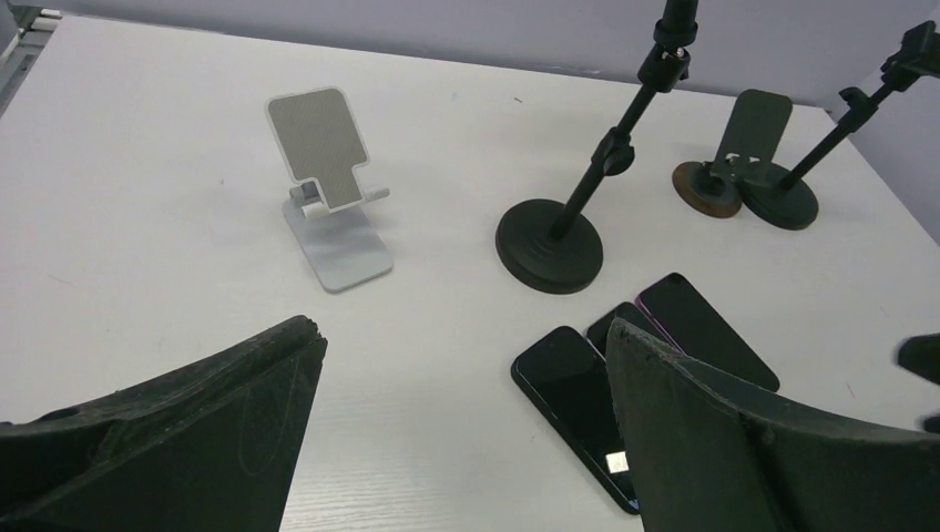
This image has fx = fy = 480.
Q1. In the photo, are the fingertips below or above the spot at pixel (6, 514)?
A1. Above.

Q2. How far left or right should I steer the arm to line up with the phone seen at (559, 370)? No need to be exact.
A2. 7 cm right.

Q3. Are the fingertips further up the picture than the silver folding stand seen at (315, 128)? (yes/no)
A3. No.

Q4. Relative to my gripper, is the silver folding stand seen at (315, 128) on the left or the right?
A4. Left.

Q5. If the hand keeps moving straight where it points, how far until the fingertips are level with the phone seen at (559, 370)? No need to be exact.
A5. ~11 cm.

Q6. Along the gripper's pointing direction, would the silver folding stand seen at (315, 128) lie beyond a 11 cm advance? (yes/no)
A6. Yes.

